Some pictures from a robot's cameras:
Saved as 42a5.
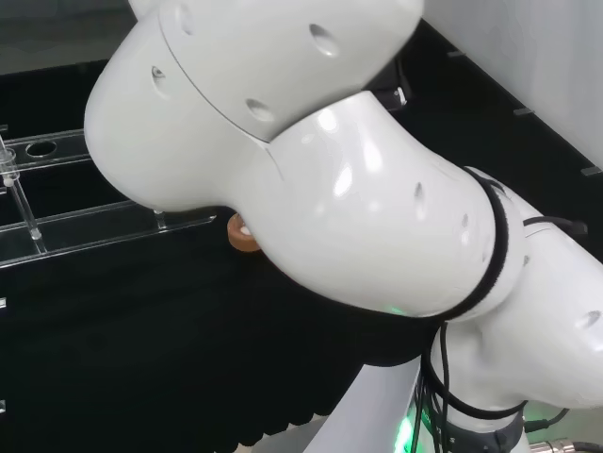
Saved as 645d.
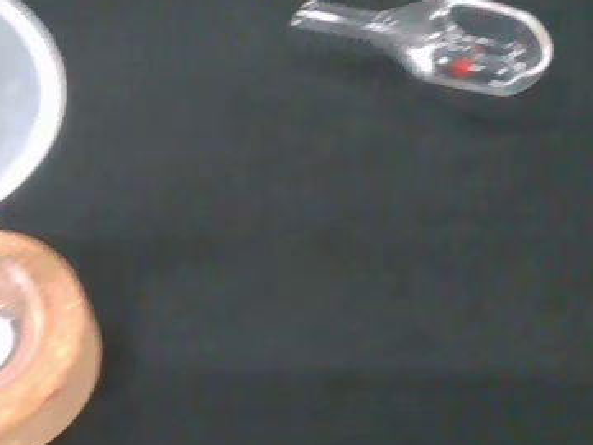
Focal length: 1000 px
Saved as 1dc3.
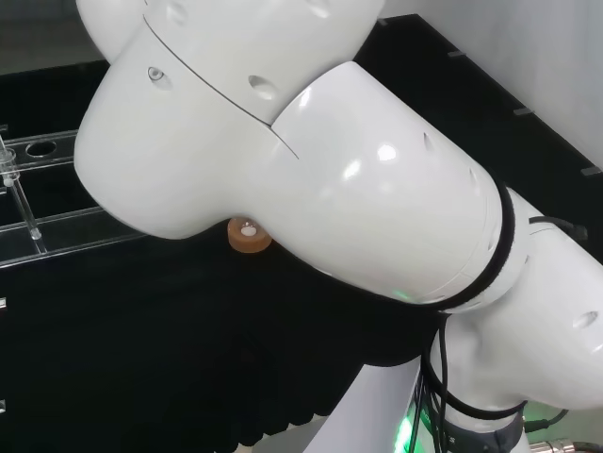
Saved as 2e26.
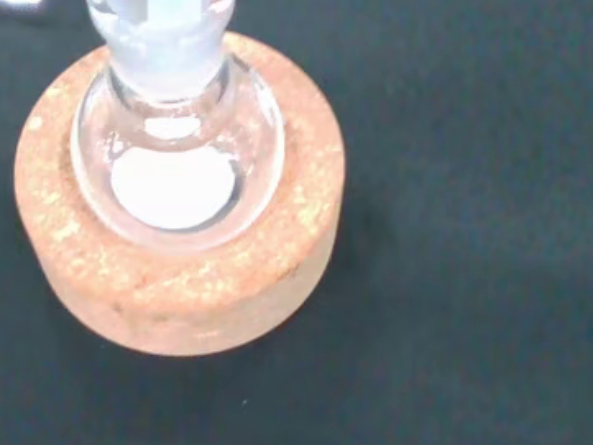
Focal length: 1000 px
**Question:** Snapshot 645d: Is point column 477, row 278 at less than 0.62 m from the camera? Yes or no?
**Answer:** Yes

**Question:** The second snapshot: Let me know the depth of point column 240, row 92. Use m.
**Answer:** 0.43

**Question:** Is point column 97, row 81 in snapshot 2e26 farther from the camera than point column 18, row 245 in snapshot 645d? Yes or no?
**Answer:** No

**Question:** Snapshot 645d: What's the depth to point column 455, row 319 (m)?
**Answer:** 0.37

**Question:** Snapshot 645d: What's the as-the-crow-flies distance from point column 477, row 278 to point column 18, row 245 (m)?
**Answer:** 0.17

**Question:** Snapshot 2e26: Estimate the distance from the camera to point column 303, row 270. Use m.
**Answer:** 0.24

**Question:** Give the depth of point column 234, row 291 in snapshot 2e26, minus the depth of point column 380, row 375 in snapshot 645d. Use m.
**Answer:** -0.14

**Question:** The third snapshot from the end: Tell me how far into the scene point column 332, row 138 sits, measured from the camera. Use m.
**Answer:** 0.42

